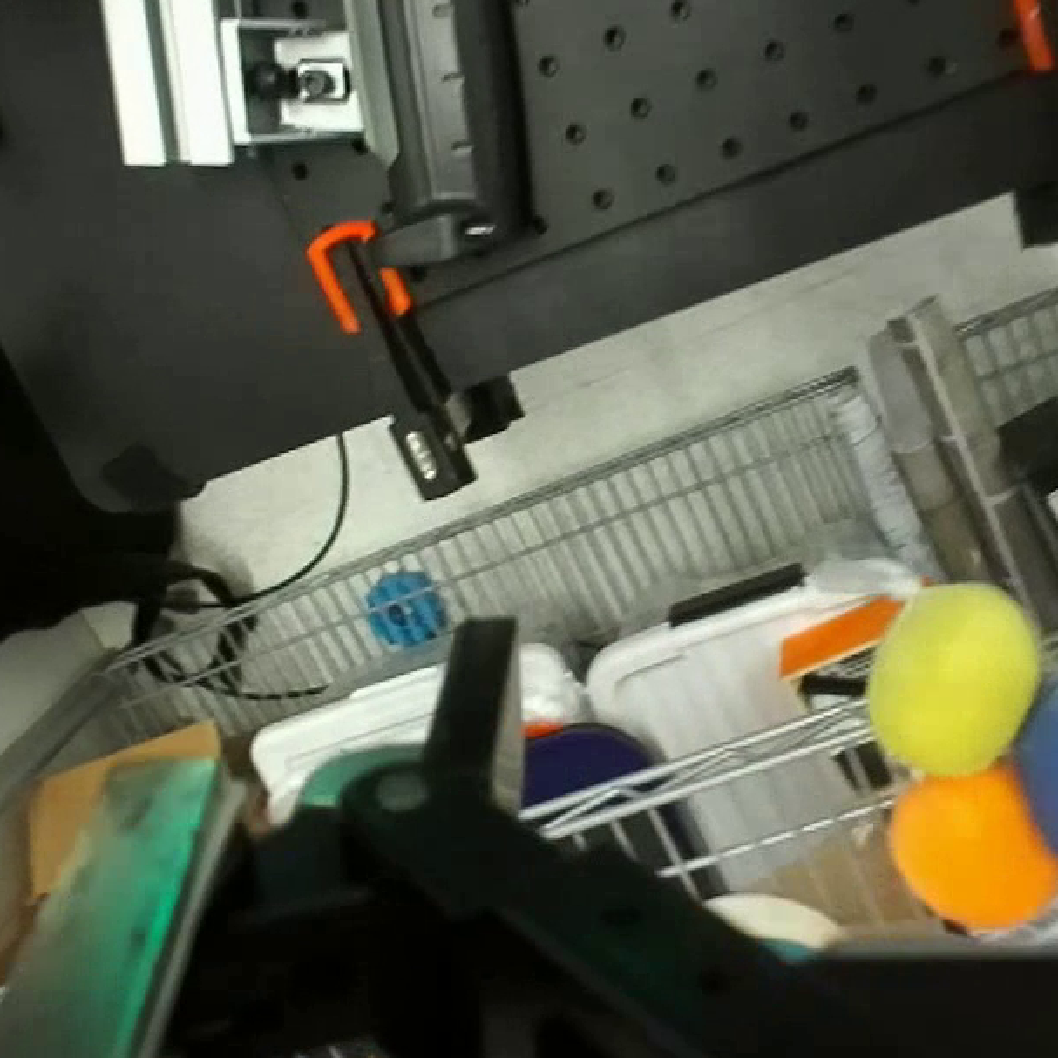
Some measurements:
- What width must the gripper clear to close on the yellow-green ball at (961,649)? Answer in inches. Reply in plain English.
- The breadth of the yellow-green ball at (961,649) is about 2.5 in.
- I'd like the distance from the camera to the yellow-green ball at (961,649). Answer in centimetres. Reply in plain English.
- From where the picture was taken, the yellow-green ball at (961,649) is about 51.8 cm away.
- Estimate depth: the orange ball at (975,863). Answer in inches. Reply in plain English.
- Relative to the camera, the orange ball at (975,863) sits at a depth of 21.3 in.
